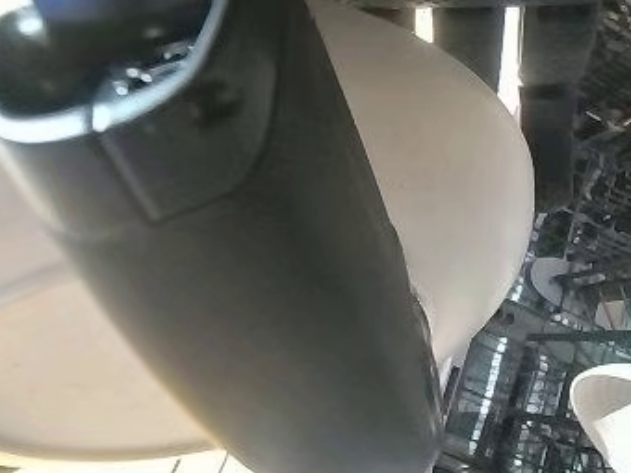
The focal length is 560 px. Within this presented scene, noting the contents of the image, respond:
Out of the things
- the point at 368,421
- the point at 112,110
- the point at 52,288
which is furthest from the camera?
the point at 52,288

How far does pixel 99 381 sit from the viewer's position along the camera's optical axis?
139 mm

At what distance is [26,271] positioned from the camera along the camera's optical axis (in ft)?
0.375

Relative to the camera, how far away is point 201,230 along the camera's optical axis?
57 millimetres

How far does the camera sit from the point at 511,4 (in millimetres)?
72

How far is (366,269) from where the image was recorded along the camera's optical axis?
6.7cm

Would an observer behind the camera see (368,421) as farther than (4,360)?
No

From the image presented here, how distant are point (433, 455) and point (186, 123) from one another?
0.065 metres

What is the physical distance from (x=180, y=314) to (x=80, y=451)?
10.5cm

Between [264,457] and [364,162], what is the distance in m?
0.045

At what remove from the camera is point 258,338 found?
0.067 metres

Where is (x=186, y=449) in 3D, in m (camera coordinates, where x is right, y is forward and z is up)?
(-0.034, 0.159, -0.057)

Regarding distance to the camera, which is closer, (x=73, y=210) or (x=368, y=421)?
(x=73, y=210)

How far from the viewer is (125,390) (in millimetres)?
142

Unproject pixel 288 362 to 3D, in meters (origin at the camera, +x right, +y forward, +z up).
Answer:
(-0.003, 0.070, -0.015)

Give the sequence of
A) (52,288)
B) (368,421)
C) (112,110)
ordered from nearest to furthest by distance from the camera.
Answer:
(112,110) → (368,421) → (52,288)

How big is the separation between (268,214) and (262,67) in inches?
0.56

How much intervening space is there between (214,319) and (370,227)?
2.0cm

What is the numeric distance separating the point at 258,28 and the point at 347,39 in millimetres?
60

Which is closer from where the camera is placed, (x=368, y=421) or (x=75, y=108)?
(x=75, y=108)

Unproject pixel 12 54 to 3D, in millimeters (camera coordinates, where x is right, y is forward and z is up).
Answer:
(-26, 53, 16)

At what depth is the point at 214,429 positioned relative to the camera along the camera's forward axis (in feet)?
0.257

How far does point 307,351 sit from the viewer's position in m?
0.069
